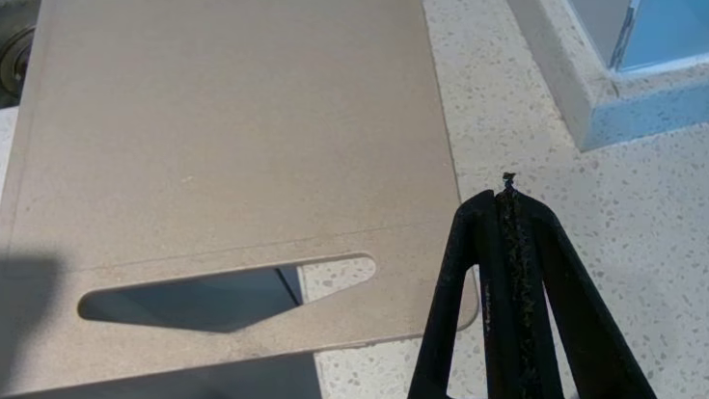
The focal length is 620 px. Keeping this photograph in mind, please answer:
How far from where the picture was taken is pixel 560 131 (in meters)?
0.364

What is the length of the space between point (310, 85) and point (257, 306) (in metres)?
0.145

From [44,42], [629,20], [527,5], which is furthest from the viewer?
[44,42]

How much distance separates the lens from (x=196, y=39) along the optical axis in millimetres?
437

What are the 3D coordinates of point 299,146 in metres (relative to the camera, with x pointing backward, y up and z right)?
(-0.379, 0.031, -0.031)

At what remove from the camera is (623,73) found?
323 mm

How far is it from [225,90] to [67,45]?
12.0 centimetres

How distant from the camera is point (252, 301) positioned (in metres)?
0.343

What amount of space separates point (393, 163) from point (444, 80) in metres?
0.071

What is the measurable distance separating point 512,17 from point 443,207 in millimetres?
155

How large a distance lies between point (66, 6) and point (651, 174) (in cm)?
40.8

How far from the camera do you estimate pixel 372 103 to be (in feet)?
1.275

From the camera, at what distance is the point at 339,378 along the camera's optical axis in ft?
1.006

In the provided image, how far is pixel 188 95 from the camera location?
1.349ft

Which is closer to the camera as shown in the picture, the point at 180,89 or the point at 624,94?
the point at 624,94

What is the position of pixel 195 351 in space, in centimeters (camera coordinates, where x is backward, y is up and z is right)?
(-32.3, -7.7, -7.9)

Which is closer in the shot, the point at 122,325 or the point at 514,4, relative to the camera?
the point at 122,325

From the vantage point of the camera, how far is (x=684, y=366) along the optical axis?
0.281 metres

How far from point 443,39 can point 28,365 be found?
0.990ft

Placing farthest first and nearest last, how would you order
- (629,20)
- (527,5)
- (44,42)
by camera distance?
(44,42) → (527,5) → (629,20)

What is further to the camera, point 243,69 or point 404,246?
point 243,69

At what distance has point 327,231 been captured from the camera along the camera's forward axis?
34.7 centimetres

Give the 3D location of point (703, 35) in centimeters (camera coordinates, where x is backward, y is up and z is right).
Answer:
(-30.8, 8.7, 18.3)
